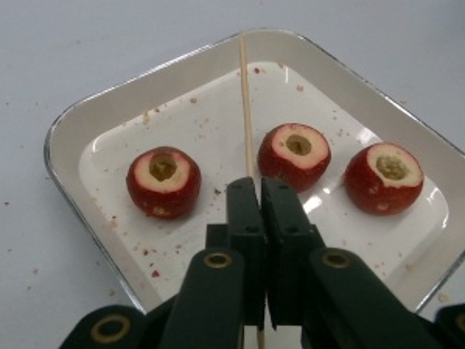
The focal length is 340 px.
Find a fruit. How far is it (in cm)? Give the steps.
Location: (294, 156)
Opposite edges: (263, 139), (325, 169)
Size in pixels = √((325 − 263)² + (169 − 139)²) = 69 px
True size ≈ 2.8 cm
Distance = focal length × true size ÷ size in pixels = 340 × 2.8 ÷ 69 = 13.8 cm
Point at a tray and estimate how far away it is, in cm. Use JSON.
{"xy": [174, 106], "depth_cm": 17.5}
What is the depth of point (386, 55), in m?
0.22
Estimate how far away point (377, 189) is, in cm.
13.6
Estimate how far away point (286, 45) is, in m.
0.19
